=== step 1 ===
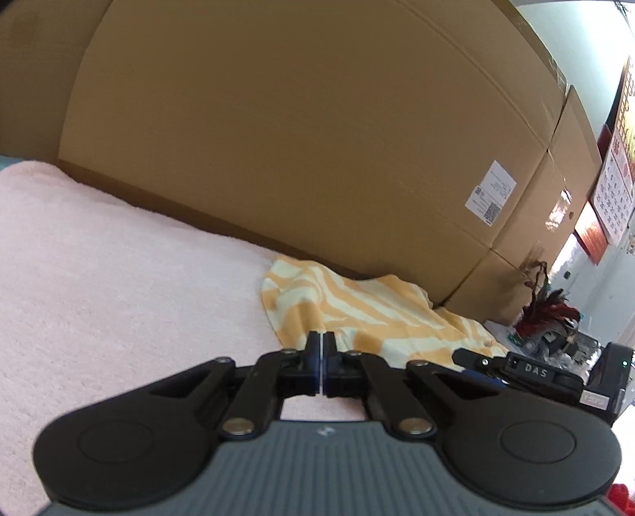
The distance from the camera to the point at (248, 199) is 36.2 centimetres.
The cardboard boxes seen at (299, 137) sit 33.2 centimetres from the camera.
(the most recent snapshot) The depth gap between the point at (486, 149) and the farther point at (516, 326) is 18.1 centimetres.
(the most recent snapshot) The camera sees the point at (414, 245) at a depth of 44.0 centimetres.
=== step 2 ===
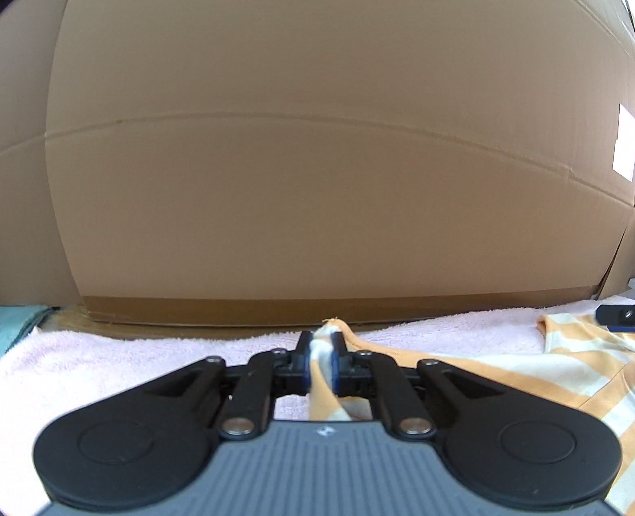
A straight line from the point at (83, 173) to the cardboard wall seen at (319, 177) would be 17.3 centimetres long.
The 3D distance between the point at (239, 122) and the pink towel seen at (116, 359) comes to 18.3 centimetres.
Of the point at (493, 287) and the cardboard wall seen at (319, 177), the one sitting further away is the point at (493, 287).
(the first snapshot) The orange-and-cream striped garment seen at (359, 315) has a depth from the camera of 35.1 centimetres.
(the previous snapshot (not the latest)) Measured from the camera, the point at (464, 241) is 45.3 centimetres away.
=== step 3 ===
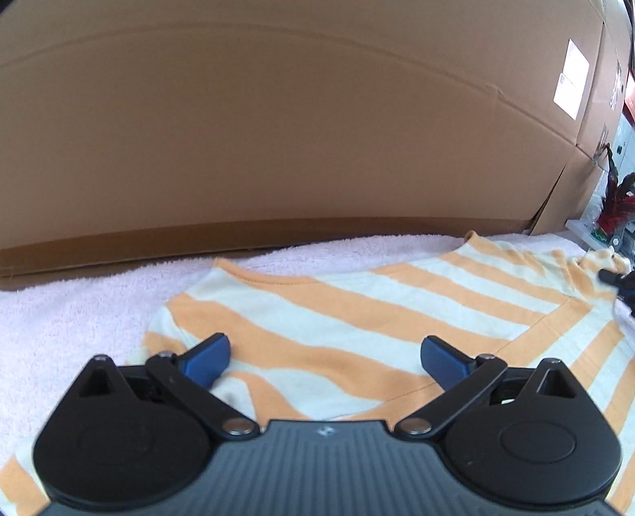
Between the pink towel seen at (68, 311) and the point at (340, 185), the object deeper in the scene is the point at (340, 185).
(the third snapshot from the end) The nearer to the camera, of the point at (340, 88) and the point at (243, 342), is the point at (243, 342).
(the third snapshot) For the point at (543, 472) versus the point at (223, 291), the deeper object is the point at (223, 291).
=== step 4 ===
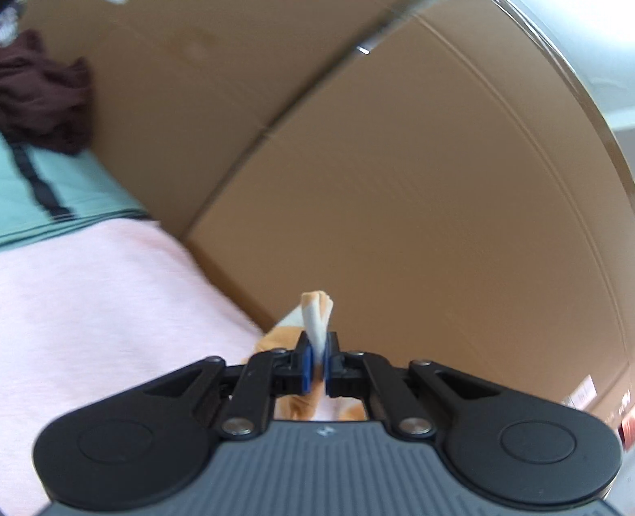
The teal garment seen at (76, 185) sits 26.8 centimetres from the camera.
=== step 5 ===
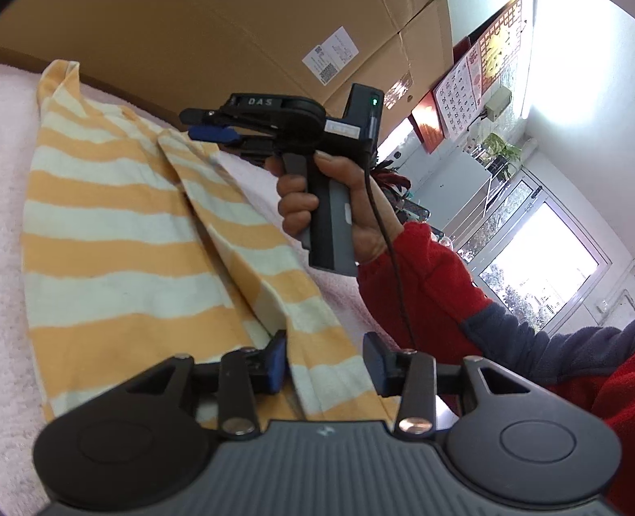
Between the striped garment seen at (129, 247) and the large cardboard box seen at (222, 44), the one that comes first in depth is the striped garment.
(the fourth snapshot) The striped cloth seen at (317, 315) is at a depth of 13.2 centimetres.
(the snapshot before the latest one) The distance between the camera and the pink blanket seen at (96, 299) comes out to 19.0 centimetres.
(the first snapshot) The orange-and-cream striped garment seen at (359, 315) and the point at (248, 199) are 19.4 centimetres apart.
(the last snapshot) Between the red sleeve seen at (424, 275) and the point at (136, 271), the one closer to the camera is the point at (136, 271).
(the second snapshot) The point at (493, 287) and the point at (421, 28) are 24.6 centimetres apart.
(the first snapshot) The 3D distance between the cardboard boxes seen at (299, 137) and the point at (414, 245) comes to 23.2 centimetres.
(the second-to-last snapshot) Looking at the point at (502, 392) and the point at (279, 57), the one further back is the point at (279, 57).
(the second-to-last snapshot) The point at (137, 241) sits 27.7 centimetres from the camera.
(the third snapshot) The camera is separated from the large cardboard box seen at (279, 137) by 19.0 centimetres.
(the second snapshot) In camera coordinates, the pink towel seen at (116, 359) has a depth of 17.3 centimetres.
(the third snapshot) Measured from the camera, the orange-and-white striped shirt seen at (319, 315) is 17.8 centimetres away.
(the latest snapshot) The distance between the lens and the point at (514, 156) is 131.0 centimetres.
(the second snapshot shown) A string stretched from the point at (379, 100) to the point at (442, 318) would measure 18.2 centimetres.
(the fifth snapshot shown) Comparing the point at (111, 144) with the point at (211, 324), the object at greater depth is the point at (111, 144).
